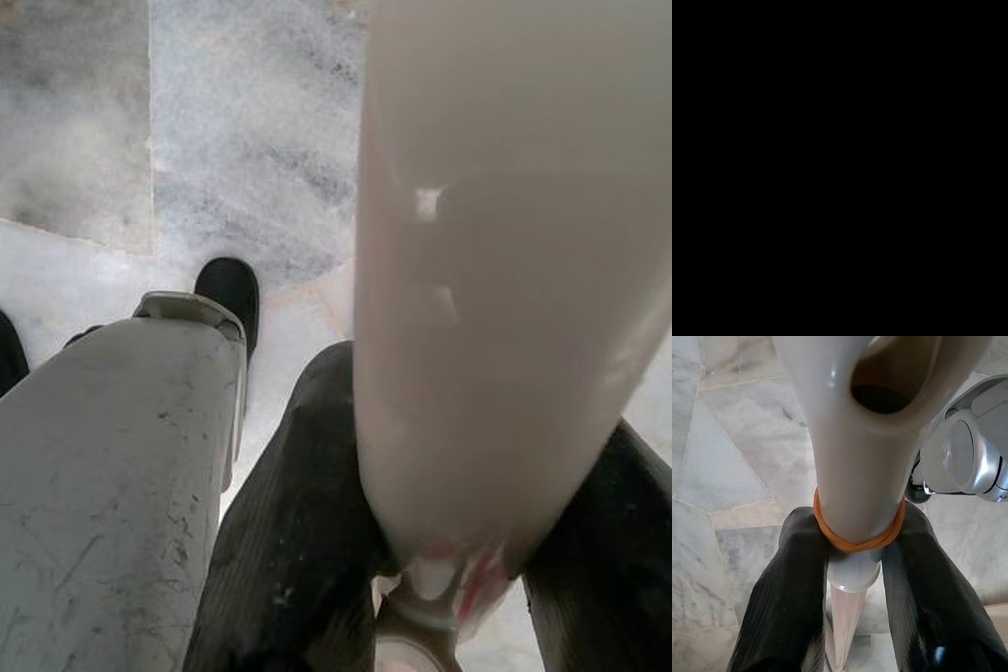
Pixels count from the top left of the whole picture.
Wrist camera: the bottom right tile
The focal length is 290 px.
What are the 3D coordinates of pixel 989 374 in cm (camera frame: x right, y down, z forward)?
(28.9, -25.1, 55.4)

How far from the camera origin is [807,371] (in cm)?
6.4

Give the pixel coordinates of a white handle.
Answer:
[859,476]

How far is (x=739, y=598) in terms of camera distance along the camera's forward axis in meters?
0.793

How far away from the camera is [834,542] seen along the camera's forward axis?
7.3 centimetres

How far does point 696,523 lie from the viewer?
0.731 metres

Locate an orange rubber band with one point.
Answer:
[852, 545]

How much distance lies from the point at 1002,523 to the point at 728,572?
70.2 centimetres

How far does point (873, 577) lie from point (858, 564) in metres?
0.023

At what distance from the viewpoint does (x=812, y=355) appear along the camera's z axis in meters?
0.061

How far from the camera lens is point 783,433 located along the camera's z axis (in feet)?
2.065

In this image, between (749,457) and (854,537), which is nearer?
(854,537)

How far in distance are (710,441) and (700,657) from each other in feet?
2.212

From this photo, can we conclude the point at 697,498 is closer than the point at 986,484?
No

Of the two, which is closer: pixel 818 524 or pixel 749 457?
pixel 818 524

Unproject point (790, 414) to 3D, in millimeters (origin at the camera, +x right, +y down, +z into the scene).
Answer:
(-107, -194, 615)

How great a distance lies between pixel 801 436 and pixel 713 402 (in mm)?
213

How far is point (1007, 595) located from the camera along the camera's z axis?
28.23 inches

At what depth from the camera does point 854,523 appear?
6.6cm
